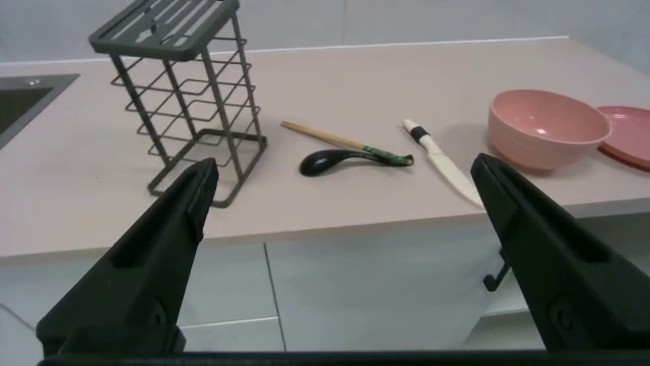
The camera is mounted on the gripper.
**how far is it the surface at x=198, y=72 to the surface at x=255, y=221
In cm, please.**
48.3 cm

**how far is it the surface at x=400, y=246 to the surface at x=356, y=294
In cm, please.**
12.8 cm

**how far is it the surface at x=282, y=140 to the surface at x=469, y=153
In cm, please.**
28.7 cm

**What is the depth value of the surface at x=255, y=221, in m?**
0.398 m

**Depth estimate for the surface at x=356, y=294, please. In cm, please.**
52.2 cm

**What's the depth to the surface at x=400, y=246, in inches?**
17.5 in

